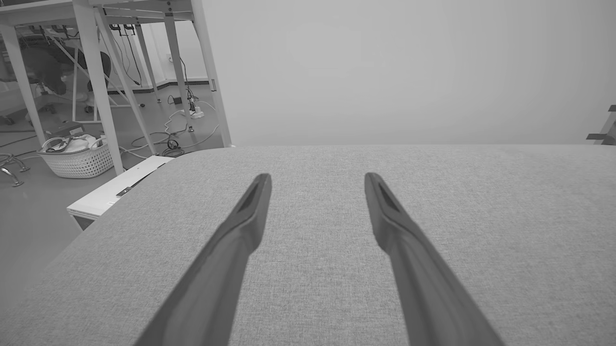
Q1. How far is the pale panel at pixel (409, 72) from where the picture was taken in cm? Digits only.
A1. 63.2

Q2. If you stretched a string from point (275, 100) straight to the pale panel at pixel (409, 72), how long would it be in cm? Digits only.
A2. 38.5

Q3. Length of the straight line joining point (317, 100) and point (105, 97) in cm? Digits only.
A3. 86.2

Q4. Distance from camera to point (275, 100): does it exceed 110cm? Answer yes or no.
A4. no

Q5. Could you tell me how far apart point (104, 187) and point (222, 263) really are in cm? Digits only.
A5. 93.1

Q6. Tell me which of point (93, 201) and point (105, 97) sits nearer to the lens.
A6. point (93, 201)

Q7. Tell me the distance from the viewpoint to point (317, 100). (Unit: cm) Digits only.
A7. 69.2

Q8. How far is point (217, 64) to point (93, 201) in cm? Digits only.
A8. 55.9

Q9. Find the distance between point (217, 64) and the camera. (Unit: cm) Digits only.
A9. 66.4

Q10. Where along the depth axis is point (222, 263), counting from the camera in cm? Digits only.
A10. 6.5

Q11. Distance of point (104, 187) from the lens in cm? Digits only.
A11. 73.9

